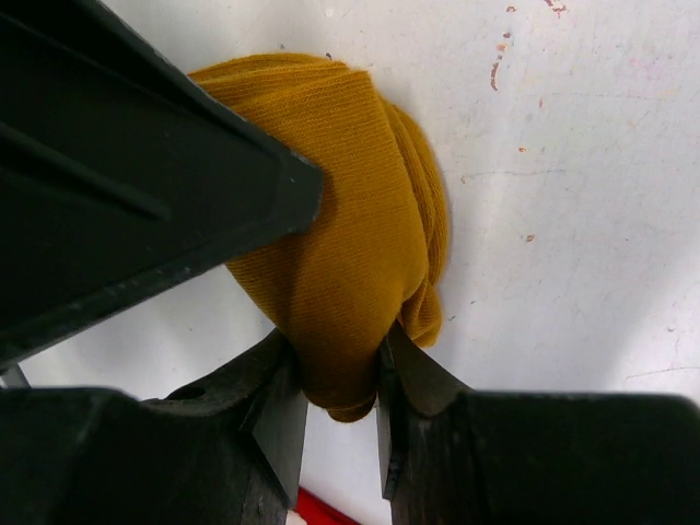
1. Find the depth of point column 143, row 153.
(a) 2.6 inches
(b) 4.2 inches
(a) 2.6 inches
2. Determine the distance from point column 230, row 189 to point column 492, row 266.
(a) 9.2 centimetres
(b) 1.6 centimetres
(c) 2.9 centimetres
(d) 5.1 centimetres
(a) 9.2 centimetres
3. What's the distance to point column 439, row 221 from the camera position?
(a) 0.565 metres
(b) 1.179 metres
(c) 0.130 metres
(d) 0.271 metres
(c) 0.130 metres
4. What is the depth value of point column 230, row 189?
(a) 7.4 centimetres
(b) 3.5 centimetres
(a) 7.4 centimetres
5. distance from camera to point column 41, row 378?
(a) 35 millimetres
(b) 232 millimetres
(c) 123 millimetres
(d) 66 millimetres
(b) 232 millimetres
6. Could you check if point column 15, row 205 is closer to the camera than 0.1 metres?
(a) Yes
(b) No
(a) Yes
